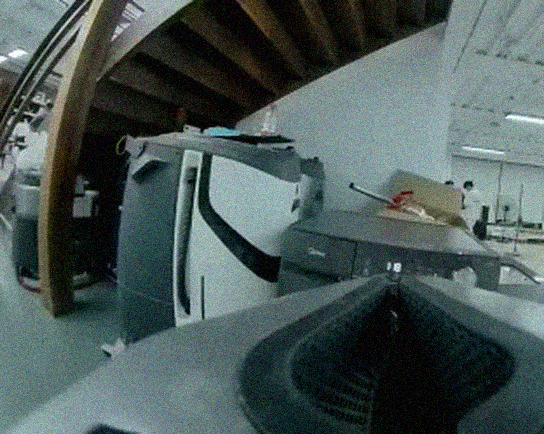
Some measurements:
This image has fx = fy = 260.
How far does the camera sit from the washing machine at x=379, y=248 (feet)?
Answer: 2.1 ft
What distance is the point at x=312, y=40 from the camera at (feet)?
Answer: 5.1 ft
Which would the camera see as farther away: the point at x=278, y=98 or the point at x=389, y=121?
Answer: the point at x=278, y=98
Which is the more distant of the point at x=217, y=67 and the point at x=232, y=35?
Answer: the point at x=217, y=67
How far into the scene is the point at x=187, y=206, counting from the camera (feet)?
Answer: 3.2 ft
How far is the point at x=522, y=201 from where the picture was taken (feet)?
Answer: 11.4 ft
